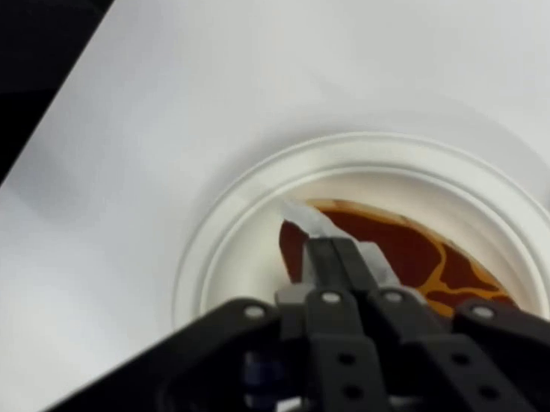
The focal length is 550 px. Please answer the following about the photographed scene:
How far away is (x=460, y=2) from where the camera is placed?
0.20 m

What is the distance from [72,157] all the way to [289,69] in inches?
3.83

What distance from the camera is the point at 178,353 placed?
4.09 inches

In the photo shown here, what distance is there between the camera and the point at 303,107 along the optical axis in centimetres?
21.2

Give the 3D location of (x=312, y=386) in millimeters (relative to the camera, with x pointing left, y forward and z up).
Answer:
(-6, 93, -30)

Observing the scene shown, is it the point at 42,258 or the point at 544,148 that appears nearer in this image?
the point at 544,148

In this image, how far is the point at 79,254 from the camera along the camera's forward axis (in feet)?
0.77

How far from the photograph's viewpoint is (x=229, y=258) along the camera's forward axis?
0.753ft

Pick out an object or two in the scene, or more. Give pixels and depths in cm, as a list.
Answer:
- white napkin [311, 218]: 20.5 cm
- pale plate [192, 273]: 22.9 cm
- brown-red pizza slice [403, 242]: 21.9 cm

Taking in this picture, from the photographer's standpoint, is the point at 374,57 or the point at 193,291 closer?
the point at 374,57

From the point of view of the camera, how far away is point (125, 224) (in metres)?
0.23

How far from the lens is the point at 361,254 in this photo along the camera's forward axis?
170 mm

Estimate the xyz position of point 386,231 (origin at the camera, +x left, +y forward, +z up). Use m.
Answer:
(-0.043, 0.218, -0.010)

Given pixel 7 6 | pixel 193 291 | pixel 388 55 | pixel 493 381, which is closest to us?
pixel 493 381

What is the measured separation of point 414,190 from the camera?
21.8cm

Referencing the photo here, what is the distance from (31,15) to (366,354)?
1.10 meters

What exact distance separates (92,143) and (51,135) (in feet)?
0.06

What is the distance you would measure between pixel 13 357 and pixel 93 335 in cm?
4.4
